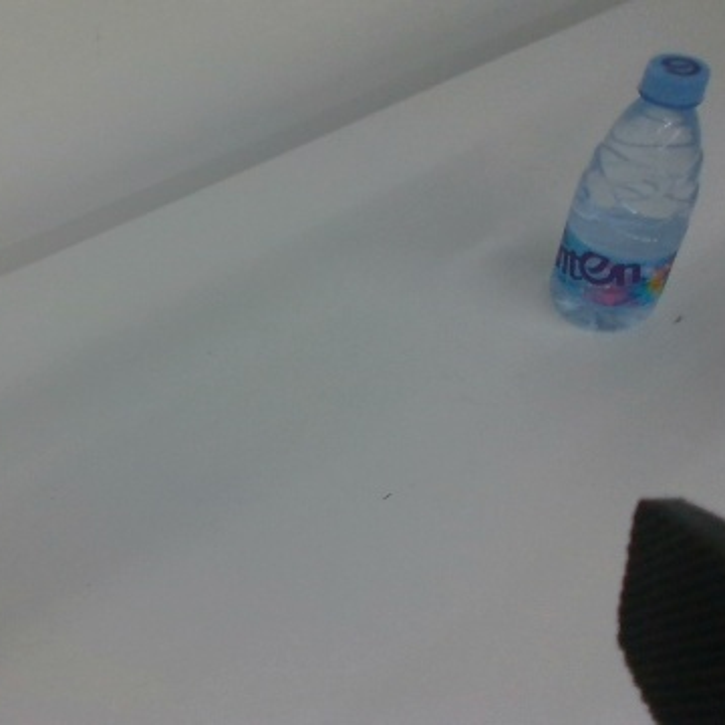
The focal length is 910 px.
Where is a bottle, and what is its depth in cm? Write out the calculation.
Pixel: (625, 198)
Endpoints: (590, 326), (686, 54)
Size in the image = √((686 − 590)² + (326 − 54)²) = 288 px
True size ≈ 16.1 cm
Depth = focal length × true size / size in the image = 910 × 16.1 / 288 = 50.9 cm
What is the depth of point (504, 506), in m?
0.475
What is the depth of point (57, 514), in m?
0.488
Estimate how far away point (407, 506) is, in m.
0.479
